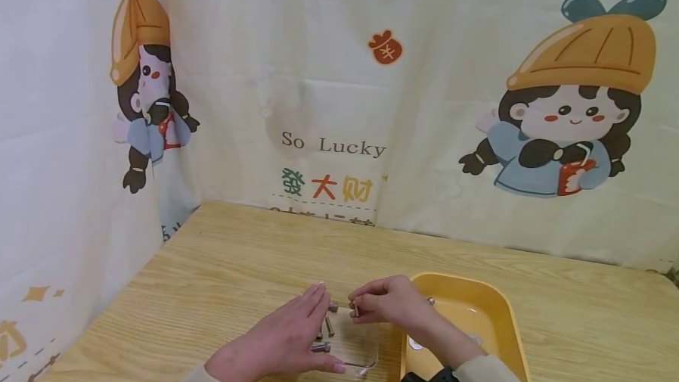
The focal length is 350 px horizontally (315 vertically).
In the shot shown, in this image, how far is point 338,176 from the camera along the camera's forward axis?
735 mm

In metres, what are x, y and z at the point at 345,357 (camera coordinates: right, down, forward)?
(0.009, 0.273, 0.526)

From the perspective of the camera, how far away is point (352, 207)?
2.530 feet

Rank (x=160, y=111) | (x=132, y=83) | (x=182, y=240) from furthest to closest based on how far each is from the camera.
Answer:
(x=182, y=240) → (x=160, y=111) → (x=132, y=83)

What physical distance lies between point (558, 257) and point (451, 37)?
53.7 cm

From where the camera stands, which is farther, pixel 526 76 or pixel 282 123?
pixel 282 123

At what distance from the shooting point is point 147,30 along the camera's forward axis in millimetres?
552

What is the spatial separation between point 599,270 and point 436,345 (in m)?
0.499

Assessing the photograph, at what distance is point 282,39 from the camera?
58.6 cm

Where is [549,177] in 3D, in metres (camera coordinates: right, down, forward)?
(0.380, -0.028, 0.627)

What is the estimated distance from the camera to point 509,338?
54.0 centimetres

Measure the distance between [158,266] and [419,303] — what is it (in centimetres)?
47.6

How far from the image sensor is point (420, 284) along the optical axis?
1.903 ft

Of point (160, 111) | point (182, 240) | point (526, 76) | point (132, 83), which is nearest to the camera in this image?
point (132, 83)

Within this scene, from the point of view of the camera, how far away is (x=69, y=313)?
0.498 meters

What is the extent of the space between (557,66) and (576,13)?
0.080 meters

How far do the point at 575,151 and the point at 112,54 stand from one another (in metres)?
0.727

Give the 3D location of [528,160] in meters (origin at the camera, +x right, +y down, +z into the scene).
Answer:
(0.337, -0.060, 0.618)

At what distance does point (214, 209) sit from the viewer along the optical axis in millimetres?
801

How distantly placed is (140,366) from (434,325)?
0.401m

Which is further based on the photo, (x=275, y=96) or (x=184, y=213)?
(x=184, y=213)

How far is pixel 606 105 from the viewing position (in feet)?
1.807

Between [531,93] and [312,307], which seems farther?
[531,93]
